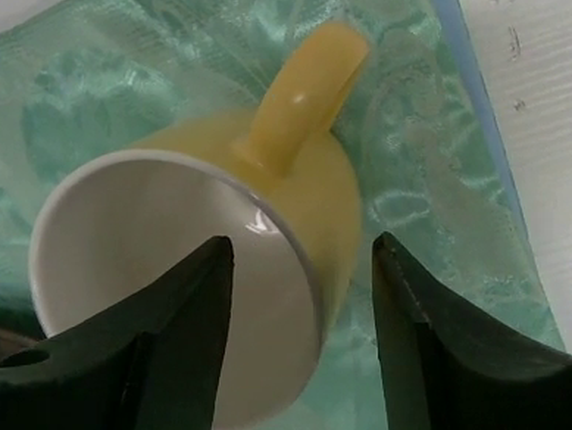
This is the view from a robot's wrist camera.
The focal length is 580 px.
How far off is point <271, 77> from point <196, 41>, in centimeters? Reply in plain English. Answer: The estimated distance from point <271, 77> to point <196, 41> is 3.3 cm.
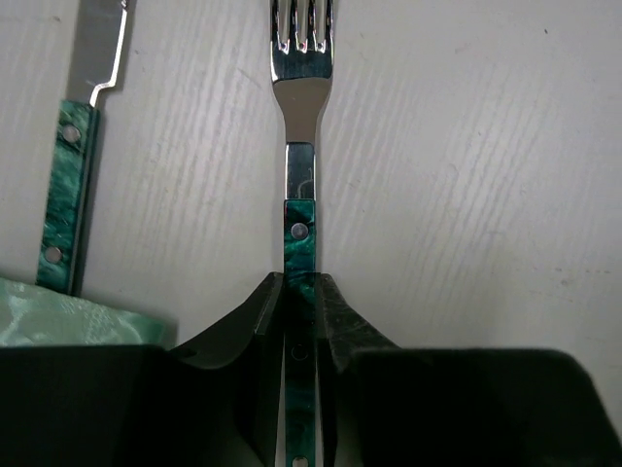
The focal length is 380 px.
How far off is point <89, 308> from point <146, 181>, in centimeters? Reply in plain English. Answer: The estimated distance from point <89, 308> to point <146, 181> is 5.2 cm.
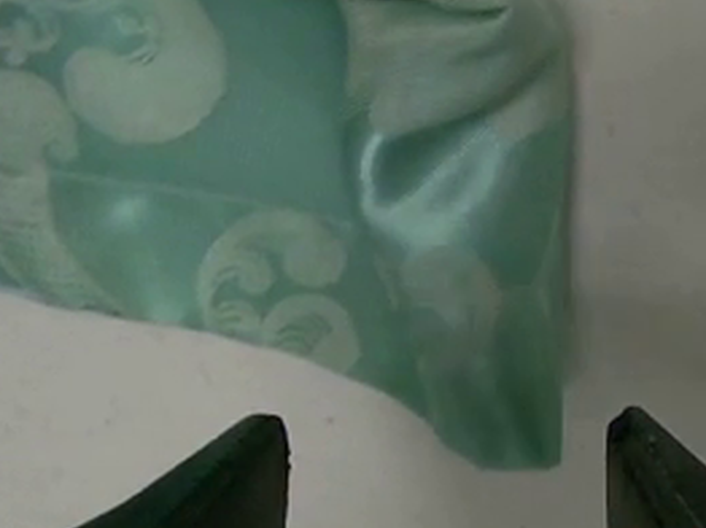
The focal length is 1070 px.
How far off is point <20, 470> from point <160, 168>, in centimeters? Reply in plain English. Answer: The estimated distance from point <20, 470> to point <160, 168> is 10.2 cm.
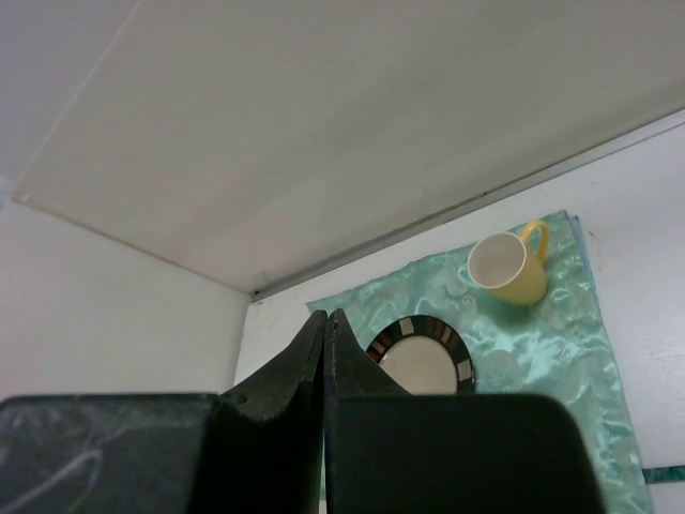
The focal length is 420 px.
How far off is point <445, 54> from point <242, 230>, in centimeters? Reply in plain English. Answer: The estimated distance from point <445, 54> to point <242, 230> is 54.4 cm.
